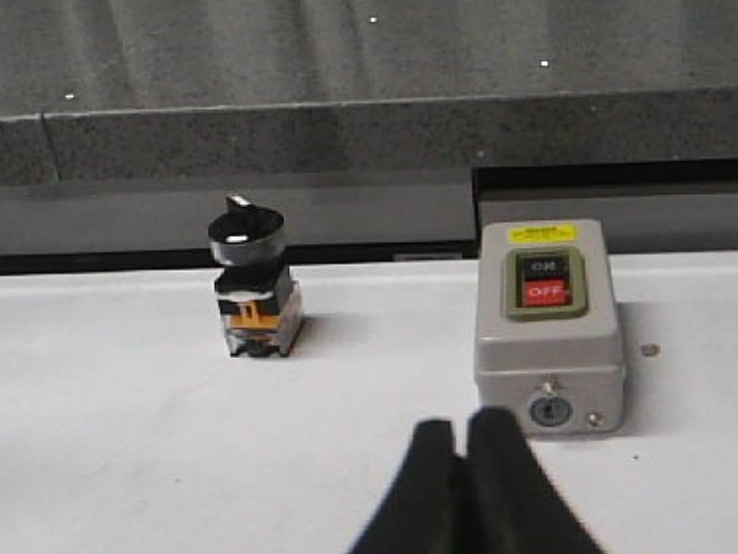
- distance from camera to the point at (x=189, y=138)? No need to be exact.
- I'd estimate 51cm.
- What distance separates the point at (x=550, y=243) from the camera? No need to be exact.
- Roughly 43cm from the viewpoint.
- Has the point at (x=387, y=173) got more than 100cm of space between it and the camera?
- No
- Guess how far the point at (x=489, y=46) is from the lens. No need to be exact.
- Roughly 55cm.
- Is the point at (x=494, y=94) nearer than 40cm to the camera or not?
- No
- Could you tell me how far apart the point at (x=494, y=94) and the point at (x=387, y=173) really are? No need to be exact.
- Around 8cm, point to point.
